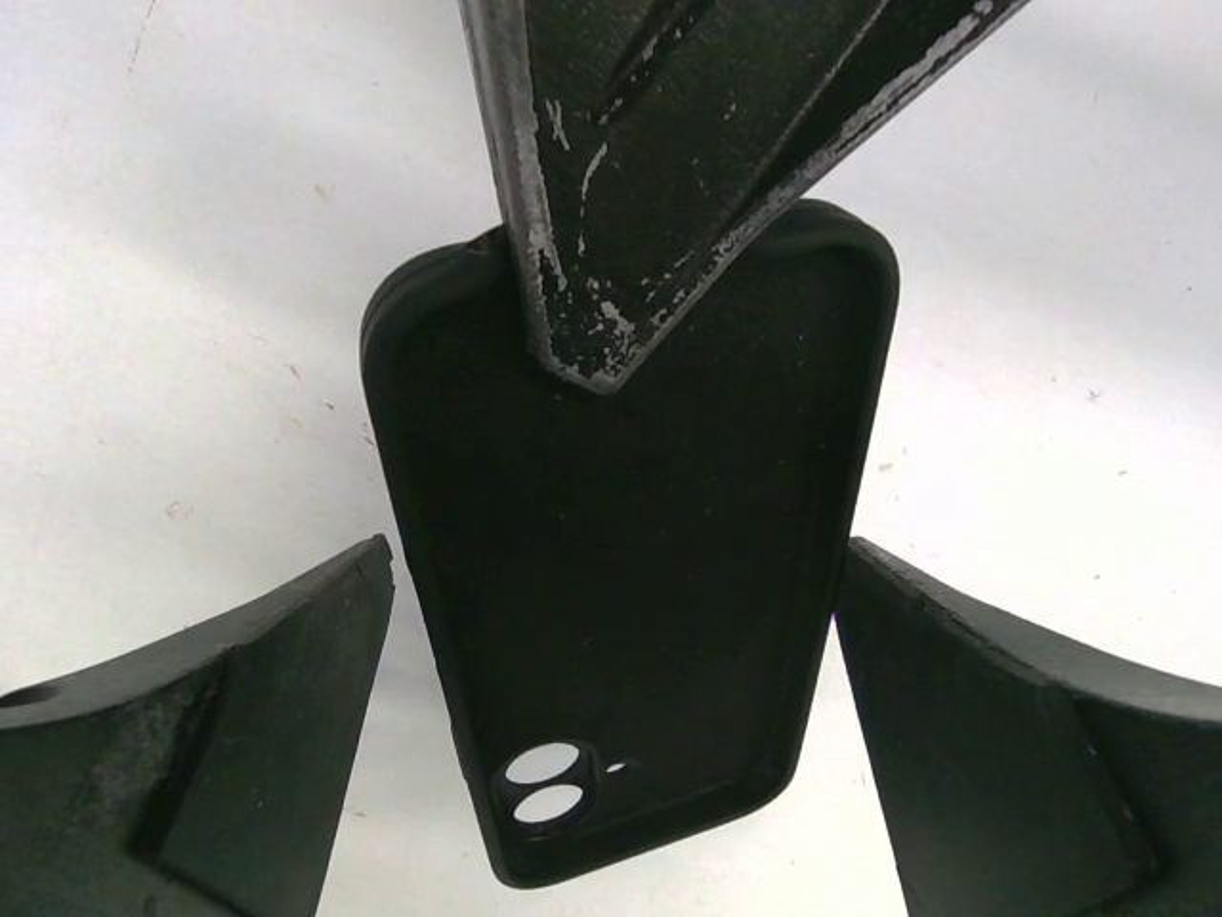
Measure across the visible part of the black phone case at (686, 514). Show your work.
Physical span ≈ 8.0 cm
Opposite edges: (414, 583), (859, 472)
Apparent span = √((859 - 414)² + (583 - 472)²) = 459 px
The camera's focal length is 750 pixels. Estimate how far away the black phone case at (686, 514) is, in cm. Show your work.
Distance = focal length × physical span / apparent span = 750 × 8.0 / 459 = 13.1 cm
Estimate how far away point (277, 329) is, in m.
0.225
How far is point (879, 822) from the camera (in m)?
0.228
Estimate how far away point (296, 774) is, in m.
0.107
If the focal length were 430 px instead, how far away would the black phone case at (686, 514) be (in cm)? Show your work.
Distance = focal length × physical span / apparent span = 430 × 8.0 / 459 = 7.5 cm
